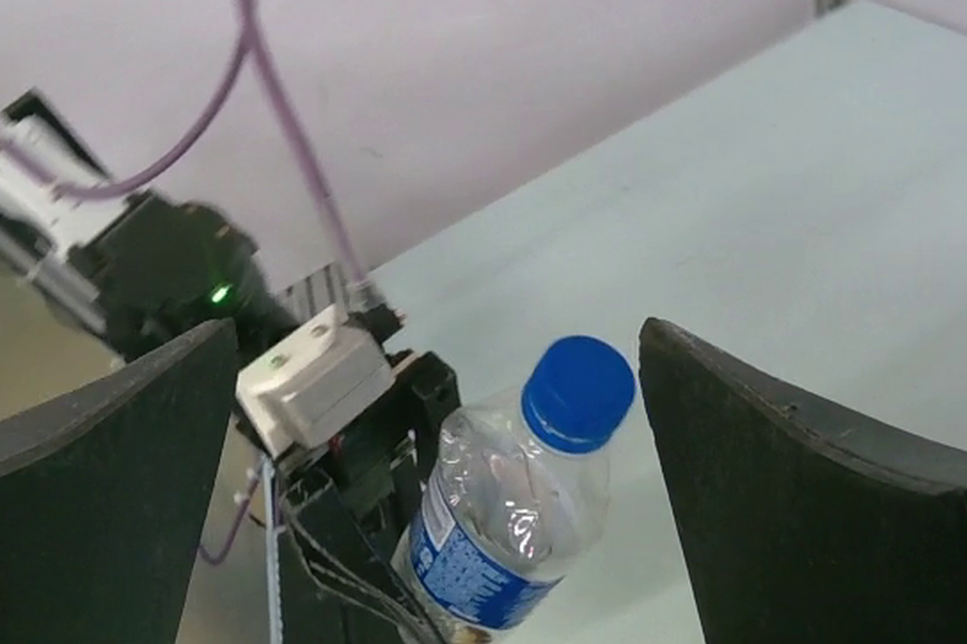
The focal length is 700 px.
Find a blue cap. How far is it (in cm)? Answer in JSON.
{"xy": [579, 396], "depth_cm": 20.3}
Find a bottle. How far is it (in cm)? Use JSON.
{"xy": [515, 497], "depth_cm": 24.1}
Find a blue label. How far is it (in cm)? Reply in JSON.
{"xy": [463, 579], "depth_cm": 27.9}
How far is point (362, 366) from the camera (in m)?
0.263
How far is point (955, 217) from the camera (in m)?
0.581
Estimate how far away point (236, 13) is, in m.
0.744
